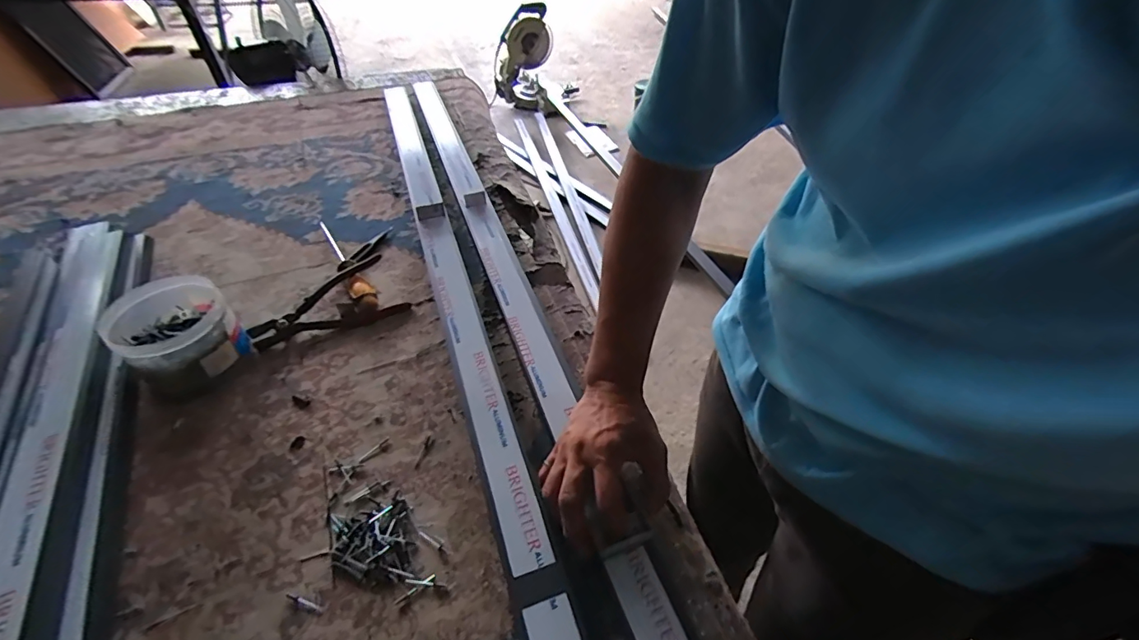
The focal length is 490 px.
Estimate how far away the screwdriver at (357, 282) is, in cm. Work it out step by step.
Edge pixels: (322, 220), (360, 314)
Real size across the line of sight ≈ 14.9 cm
Size in pixels = √((360 - 322)² + (314 - 220)²) = 101 px
Distance from the camera = focal length × real size / size in pixels = 490 × 14.9 / 101 = 72.3 cm
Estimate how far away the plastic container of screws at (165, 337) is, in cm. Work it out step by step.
Edge pixels: (129, 367), (224, 296)
Real size across the line of sight ≈ 13.9 cm
Size in pixels = √((224 - 129)² + (367 - 296)²) = 119 px
Distance from the camera = focal length × real size / size in pixels = 490 × 13.9 / 119 = 57.2 cm
